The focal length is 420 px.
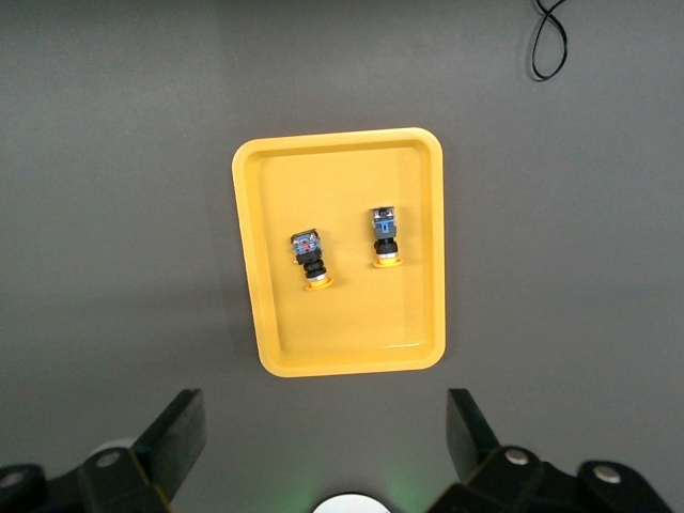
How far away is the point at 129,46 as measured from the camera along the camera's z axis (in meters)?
0.51

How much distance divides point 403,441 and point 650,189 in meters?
0.51

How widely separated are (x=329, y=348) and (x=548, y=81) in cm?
46.4

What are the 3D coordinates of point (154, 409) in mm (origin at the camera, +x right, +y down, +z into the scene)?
(-301, 240, 649)

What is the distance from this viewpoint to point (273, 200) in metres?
0.56

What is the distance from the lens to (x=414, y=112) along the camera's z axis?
0.53m

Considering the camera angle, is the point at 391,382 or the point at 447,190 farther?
the point at 391,382

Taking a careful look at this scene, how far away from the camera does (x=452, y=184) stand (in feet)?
1.80

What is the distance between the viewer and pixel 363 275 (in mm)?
584

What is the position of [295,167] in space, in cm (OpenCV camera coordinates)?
(-6.5, -12.0, 54.6)

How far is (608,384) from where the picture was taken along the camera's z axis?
2.050 ft

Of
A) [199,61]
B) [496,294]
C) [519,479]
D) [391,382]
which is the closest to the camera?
[519,479]

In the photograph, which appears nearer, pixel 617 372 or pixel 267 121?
pixel 267 121

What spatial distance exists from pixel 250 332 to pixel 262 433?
17.5 centimetres

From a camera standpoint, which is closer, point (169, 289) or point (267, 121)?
point (267, 121)

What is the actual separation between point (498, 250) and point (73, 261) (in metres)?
0.60

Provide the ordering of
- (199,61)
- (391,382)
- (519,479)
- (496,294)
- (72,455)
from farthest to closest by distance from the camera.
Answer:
(72,455)
(391,382)
(496,294)
(199,61)
(519,479)

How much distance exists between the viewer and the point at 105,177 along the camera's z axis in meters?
0.55

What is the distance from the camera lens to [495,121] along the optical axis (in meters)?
0.53

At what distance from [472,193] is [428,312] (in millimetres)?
177

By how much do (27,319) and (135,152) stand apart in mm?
309

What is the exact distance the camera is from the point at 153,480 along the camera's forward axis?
0.11m

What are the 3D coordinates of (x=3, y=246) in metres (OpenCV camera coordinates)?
(-0.484, -0.017, 0.581)
